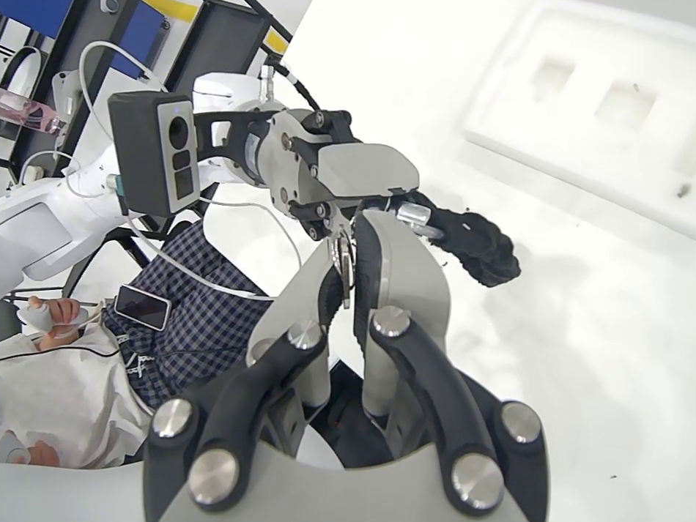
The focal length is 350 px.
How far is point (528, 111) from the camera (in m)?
0.43
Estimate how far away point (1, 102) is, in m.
0.81
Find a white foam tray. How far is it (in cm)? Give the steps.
Pixel: (664, 118)
Opposite edges: (594, 193), (668, 21)
Apparent span = sqrt((668 - 594)^2 + (193 - 21)^2) = 187 px
Actual span ≈ 21.0 cm
Distance = focal length * actual span / apparent span = 350 * 21.0 / 187 = 39.3 cm
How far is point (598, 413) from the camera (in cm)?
38.0
